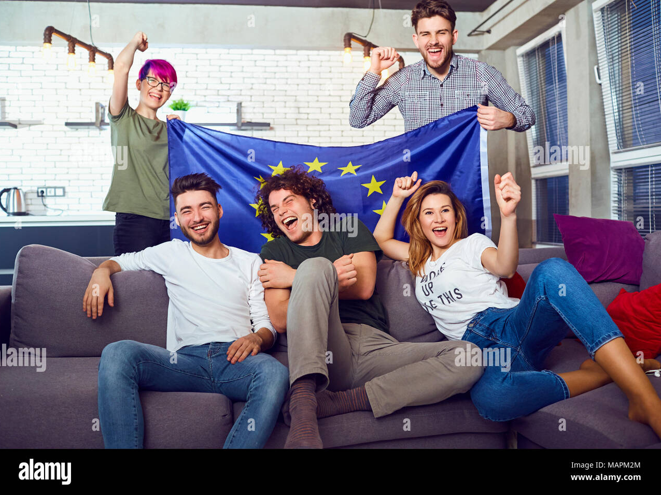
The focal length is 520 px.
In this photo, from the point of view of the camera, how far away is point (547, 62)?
435 centimetres

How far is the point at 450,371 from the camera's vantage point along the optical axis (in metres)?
1.52

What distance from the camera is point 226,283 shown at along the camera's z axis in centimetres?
182

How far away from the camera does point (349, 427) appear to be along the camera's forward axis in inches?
59.1

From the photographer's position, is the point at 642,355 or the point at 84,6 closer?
the point at 642,355

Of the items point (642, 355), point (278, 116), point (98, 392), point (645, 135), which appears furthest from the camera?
point (278, 116)

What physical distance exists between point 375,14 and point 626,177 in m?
2.76

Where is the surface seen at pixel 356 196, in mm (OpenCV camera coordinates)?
(124, -240, 2420)

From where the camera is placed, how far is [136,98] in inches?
218

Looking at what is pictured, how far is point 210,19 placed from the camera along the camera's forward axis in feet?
15.7

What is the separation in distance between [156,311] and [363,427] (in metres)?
0.93

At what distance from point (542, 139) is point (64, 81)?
4.69m

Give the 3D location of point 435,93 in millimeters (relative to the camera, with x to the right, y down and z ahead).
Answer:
(523, -770, 2573)

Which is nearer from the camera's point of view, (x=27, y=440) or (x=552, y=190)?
(x=27, y=440)

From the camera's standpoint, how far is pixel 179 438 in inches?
58.2

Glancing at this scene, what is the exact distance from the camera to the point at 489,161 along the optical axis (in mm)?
5084

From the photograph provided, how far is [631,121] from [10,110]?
5.52 meters

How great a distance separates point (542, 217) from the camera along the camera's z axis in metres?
4.62

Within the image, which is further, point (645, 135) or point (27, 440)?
point (645, 135)

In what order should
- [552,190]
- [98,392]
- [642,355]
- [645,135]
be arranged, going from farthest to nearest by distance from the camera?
[552,190] → [645,135] → [642,355] → [98,392]

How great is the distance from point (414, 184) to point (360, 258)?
61 centimetres

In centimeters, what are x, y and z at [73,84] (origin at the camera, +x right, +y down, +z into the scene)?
(-263, -167, 527)

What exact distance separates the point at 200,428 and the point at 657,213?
9.87ft
